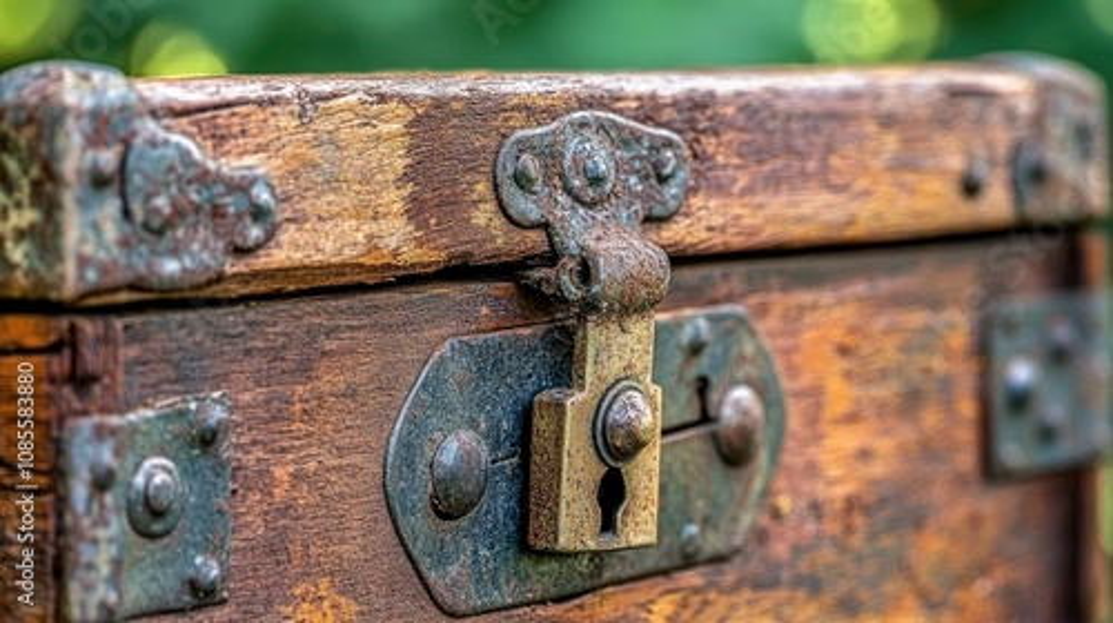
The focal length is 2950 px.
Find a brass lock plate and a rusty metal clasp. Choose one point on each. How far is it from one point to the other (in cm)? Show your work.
Brass lock plate: pixel (493, 459), depth: about 73.5 cm
Rusty metal clasp: pixel (613, 321), depth: about 73.7 cm
Offset in the image plane: about 4.6 cm
Depth offset = 73.7 - 73.5 = 0.2 cm
Distance = sqrt(offset in the image plane^2 + depth offset^2) = sqrt(4.6^2 + 0.2^2) = 4.6 cm
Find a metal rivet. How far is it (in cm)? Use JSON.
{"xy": [459, 475], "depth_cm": 72.4}
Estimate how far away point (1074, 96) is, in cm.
93.1
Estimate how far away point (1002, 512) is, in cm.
93.2
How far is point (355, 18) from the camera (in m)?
1.071
